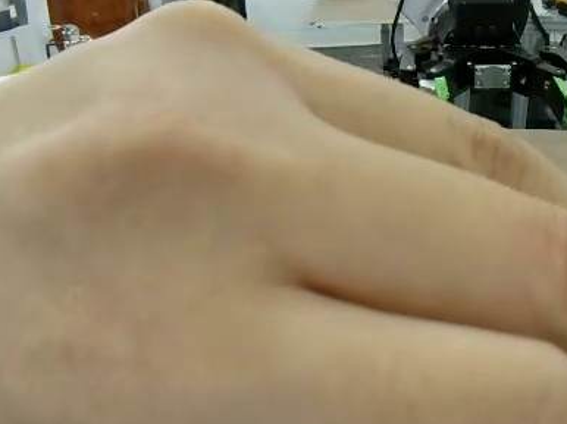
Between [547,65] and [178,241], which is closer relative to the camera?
[178,241]

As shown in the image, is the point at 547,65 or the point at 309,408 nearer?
the point at 309,408

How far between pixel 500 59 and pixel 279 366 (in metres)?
0.39

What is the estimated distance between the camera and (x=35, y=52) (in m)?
2.93

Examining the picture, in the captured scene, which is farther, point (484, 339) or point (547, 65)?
point (547, 65)

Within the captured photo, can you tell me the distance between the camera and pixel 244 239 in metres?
0.07

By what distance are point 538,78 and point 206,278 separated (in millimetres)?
385

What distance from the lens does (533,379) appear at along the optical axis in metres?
0.06

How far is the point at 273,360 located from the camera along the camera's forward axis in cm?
6.2

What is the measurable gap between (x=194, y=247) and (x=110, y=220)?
0.01 metres

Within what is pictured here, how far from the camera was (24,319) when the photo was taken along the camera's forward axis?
68mm

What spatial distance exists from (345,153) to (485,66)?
1.196 feet

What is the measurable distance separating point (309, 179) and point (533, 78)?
0.38 meters

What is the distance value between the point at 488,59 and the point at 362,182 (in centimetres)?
37.5

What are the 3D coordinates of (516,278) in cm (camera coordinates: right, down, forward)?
(2.9, 0.9, 6.2)

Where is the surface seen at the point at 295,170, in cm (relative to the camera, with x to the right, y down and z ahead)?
(0.1, -0.5, 6.6)

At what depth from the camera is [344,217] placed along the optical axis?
6.5 cm

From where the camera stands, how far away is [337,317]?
0.211ft

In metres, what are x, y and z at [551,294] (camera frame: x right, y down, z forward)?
(0.034, 0.011, 0.062)

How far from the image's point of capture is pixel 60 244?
6.9 centimetres

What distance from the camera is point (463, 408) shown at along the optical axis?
5.9 centimetres
